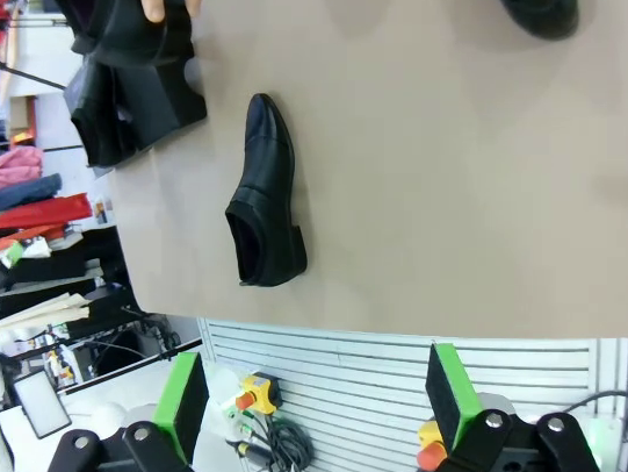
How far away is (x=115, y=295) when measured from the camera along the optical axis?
2.994 metres

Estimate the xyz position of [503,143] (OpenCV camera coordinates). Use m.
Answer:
(0.193, -0.094, 0.393)

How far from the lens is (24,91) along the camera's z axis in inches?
130.47

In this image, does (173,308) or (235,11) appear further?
(173,308)

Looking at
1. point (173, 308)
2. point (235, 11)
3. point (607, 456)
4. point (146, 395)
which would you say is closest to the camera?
point (607, 456)

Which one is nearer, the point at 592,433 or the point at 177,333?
the point at 592,433

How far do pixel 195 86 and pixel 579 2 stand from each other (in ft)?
2.048

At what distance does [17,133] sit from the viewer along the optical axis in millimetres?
5585

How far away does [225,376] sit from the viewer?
106.4cm

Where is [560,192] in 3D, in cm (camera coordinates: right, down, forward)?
(24.2, -4.3, 36.4)

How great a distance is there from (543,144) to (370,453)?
723 mm

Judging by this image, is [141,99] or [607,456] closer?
[607,456]

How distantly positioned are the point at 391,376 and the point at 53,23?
342.8cm

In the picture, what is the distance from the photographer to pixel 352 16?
47.3 cm

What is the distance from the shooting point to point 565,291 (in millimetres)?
379

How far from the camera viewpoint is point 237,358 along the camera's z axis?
1069 mm

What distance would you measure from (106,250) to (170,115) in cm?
173.7

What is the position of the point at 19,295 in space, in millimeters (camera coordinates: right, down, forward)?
(-1484, 302, 1746)

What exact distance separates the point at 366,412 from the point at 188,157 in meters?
0.611

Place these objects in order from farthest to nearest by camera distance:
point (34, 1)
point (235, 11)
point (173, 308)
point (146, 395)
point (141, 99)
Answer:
point (34, 1)
point (146, 395)
point (173, 308)
point (141, 99)
point (235, 11)

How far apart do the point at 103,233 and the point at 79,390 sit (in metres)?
1.257

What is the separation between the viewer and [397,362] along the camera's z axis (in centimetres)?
71.6

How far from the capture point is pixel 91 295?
276.1 centimetres
